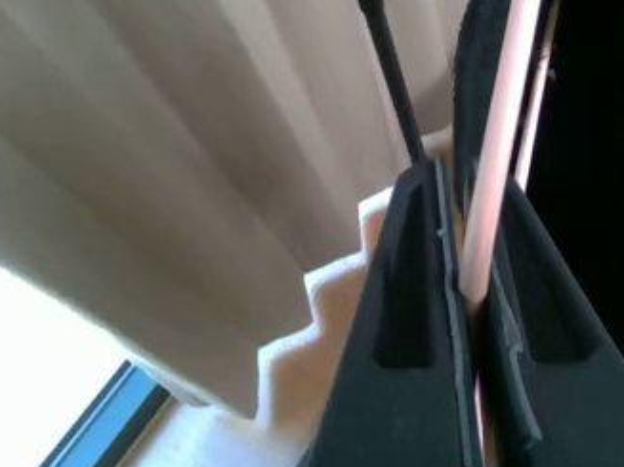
Comparing how far the spot at 54,180 and the spot at 210,456 are from the camera, the nearer is the spot at 54,180.
The estimated depth of the spot at 170,271 from the camera is 99.1cm.
The z-distance from the camera to the spot at 249,305 is 113.4cm.
